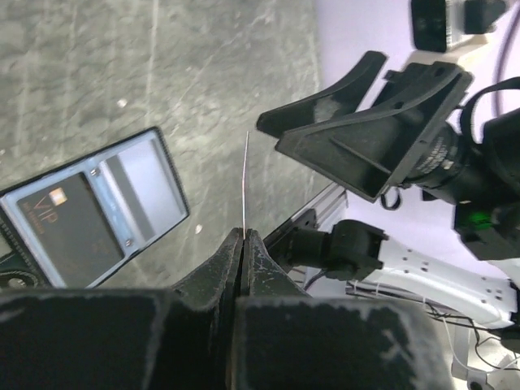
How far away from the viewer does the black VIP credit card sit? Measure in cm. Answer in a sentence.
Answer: Its depth is about 24.2cm.
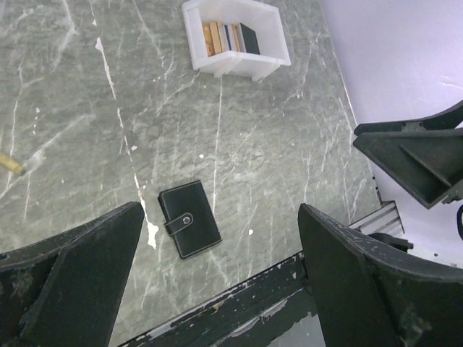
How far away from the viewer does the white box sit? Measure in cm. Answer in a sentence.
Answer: Its depth is about 54.7cm.
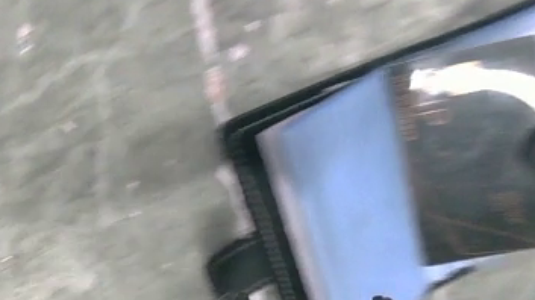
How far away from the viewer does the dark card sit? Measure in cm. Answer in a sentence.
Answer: Its depth is about 21.8cm.
